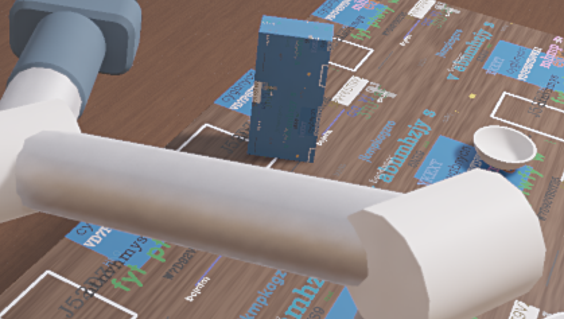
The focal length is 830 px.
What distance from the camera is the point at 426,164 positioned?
3.611ft

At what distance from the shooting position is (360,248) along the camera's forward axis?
38.0 cm

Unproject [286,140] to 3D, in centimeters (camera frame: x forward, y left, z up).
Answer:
(106.0, -0.5, 2.4)

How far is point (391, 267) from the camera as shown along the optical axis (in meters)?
0.365

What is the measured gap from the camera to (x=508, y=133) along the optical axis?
113.9 cm

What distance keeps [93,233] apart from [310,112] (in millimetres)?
301

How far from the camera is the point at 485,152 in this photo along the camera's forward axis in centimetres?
108.7

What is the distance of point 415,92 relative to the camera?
124.2cm

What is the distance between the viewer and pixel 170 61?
2402mm

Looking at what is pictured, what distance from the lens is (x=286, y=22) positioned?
994mm

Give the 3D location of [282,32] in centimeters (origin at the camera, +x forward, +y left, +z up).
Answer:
(97.2, 0.0, 14.9)

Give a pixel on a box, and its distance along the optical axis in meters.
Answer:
[288, 88], 1.012 meters

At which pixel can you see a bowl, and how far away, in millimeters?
(504, 147), 1140 millimeters
